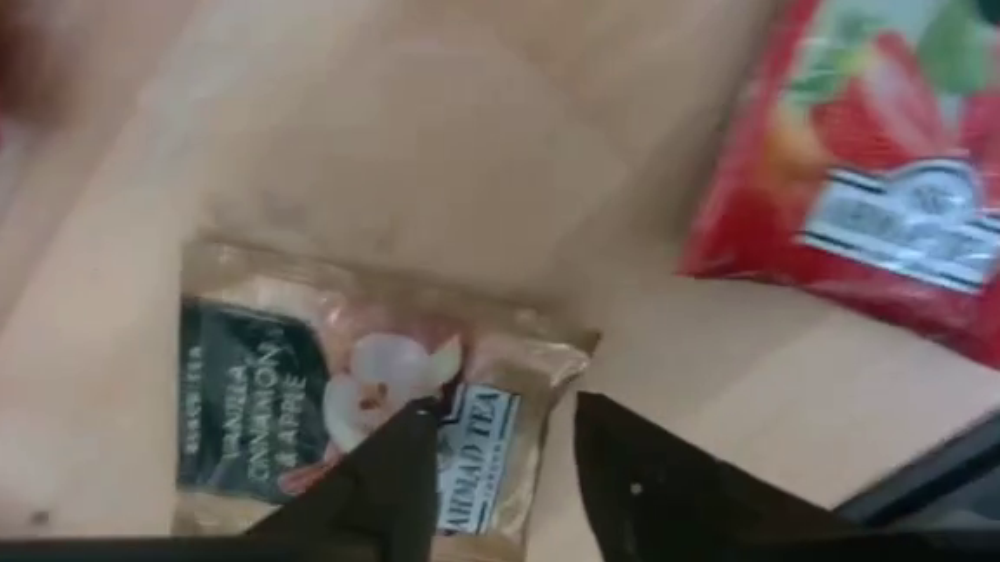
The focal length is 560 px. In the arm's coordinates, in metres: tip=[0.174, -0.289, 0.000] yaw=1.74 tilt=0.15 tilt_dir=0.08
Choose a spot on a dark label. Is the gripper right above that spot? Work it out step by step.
Dark label: pixel (254, 403)
Going straight down, the gripper lands at: (499, 395)
Offset right in the picture ≈ -0.051 m
Offset up in the picture ≈ -0.004 m
Picture right, in the arm's axes = (cos(yaw), sin(yaw)) = (cos(1.74), sin(1.74)) = (-0.168, 0.986)
Picture up, in the arm's axes = (-sin(yaw), cos(yaw)) = (-0.986, -0.168)
Move = offset right * picture right + offset up * picture up = -0.051 * (-0.168, 0.986) + (-0.004) * (-0.986, -0.168) = (0.013, -0.050) m
Goal = tip + move = (0.174, -0.289) + (0.013, -0.050) = (0.187, -0.339) m
Length of the move = sqrt(0.013^2 + (-0.050)^2) = 0.052 m
Lined up (within 0.02 m)? 0.052 >= 0.02, so no
